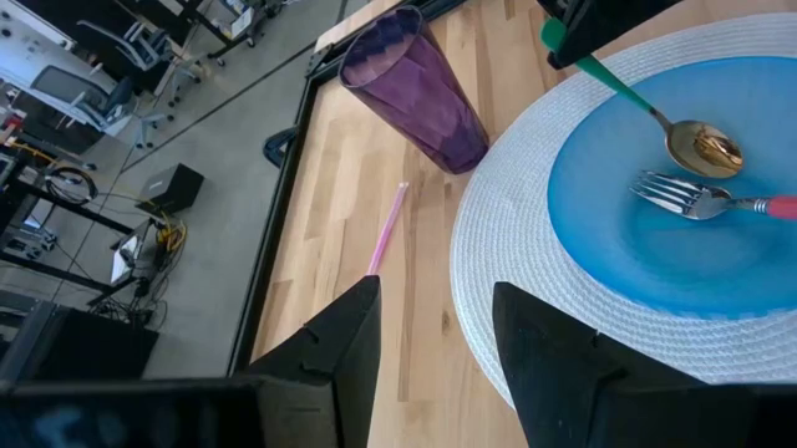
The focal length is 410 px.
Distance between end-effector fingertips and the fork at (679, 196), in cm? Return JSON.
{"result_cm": 26.4}

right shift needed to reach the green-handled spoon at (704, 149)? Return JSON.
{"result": true}

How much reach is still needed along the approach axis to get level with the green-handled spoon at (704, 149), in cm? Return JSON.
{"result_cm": 18.0}

